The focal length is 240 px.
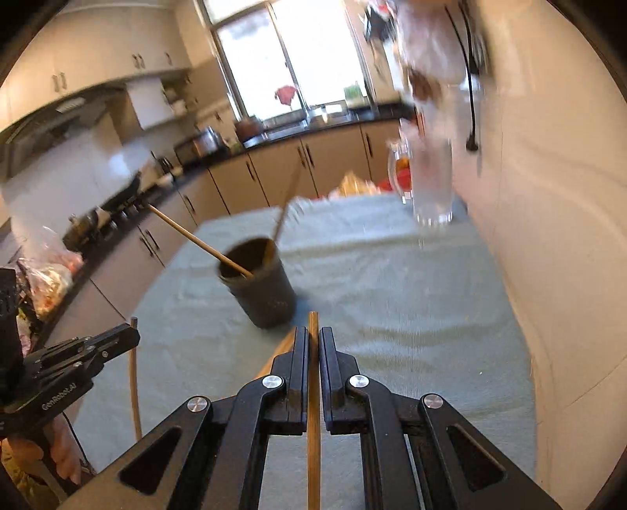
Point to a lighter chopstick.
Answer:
[313, 411]

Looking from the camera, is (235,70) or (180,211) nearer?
(180,211)

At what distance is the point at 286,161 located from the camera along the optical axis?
1388 millimetres

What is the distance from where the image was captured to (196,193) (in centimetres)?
139.8

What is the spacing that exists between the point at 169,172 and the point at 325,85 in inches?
54.88

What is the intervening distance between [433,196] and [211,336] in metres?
0.430

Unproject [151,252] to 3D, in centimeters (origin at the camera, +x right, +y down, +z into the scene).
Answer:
(-82.8, -9.4, 106.5)

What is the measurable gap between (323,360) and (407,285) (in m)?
0.253

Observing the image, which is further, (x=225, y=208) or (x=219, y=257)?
(x=225, y=208)

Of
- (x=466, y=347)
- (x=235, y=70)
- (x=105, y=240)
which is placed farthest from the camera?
(x=235, y=70)

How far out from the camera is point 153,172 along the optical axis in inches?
59.62

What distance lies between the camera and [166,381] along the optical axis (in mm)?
283

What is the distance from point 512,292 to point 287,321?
0.474m

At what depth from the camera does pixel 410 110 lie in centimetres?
105.3

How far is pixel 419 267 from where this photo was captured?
0.326 meters

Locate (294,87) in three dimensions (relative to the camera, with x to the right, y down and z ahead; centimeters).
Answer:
(-10.3, -128.6, 133.3)

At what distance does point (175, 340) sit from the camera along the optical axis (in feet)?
1.129

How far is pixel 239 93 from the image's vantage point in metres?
1.623
